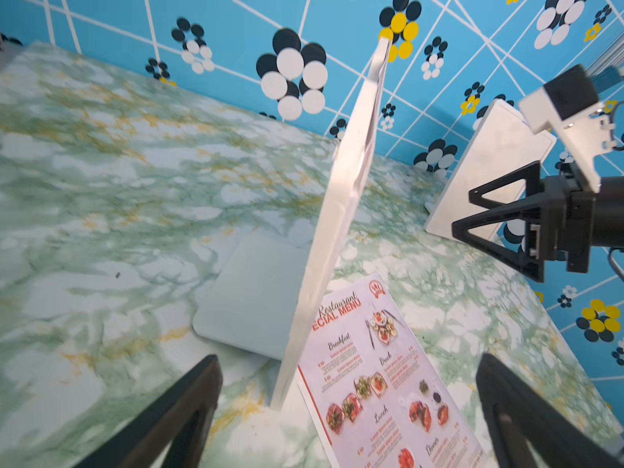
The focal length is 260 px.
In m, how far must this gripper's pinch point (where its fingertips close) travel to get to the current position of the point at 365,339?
0.33

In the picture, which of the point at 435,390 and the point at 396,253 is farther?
the point at 396,253

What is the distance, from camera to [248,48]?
0.52m

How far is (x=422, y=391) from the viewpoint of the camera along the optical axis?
0.38 m

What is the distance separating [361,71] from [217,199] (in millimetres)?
410

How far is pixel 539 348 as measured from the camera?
1.793 ft

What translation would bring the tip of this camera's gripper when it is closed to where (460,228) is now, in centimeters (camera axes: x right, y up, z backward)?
(13.1, 5.0, -13.9)

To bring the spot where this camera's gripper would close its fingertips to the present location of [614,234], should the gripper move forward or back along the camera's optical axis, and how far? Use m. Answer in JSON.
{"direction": "forward", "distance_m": 0.083}

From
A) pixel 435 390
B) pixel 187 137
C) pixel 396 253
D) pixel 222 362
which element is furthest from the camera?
pixel 396 253

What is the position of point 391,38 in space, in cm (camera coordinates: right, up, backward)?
(16.9, 38.6, -51.5)

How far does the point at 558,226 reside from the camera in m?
0.18

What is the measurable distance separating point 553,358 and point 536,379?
0.12m

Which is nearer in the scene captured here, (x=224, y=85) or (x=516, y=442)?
(x=516, y=442)

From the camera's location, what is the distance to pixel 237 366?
319 mm

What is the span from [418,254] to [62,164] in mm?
606

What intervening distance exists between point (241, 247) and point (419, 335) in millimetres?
325

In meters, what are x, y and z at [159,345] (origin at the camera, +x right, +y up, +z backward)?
(-0.157, -0.109, -0.304)

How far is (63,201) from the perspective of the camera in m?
0.35

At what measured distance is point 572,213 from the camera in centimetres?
17.4

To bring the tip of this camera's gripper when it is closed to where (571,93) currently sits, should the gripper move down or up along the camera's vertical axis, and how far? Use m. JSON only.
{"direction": "up", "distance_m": 0.146}

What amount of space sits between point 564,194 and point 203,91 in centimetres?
63.2

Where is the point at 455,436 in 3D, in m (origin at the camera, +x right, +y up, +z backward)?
(0.206, -0.269, -0.363)

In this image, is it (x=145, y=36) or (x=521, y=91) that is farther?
(x=521, y=91)

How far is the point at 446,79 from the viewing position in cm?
59.0

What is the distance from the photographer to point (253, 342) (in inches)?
13.29

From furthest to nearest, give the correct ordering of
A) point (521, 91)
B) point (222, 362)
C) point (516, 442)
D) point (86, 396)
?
point (521, 91) > point (222, 362) > point (86, 396) > point (516, 442)

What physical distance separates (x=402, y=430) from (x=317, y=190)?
0.41m
